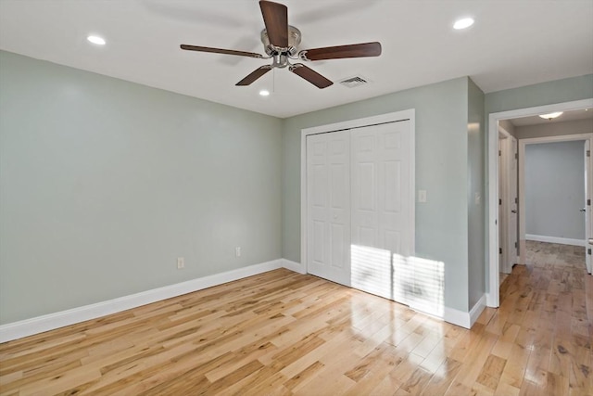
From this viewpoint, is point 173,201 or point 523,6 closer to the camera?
point 523,6

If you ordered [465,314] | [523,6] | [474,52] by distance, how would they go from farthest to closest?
1. [465,314]
2. [474,52]
3. [523,6]

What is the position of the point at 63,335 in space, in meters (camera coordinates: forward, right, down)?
(2.58, -2.18, 1.28)

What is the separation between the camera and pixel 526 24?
1933 millimetres

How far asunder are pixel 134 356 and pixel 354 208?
2.85 metres

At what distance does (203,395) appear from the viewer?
1.86 meters

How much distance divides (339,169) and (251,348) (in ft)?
8.30

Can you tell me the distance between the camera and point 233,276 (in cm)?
406

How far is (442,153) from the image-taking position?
2.97 m

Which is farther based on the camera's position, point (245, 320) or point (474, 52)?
point (245, 320)

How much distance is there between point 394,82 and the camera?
3.01 meters

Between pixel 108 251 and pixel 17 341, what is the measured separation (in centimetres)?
99

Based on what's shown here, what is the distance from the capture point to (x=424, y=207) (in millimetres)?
3111

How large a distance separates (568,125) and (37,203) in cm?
745

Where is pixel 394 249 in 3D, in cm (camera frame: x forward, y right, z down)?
(336, 119, 62)

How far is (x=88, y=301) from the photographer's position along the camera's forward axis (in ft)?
9.39

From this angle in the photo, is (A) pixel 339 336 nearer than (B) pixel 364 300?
Yes

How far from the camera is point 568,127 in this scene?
15.4 ft

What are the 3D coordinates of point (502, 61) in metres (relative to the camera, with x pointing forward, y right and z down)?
(2.50, 1.87, -1.23)

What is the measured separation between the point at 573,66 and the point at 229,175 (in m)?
3.96

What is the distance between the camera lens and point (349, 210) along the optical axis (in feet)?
12.6

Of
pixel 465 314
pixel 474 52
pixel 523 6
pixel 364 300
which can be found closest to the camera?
pixel 523 6

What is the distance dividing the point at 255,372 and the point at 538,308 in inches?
130
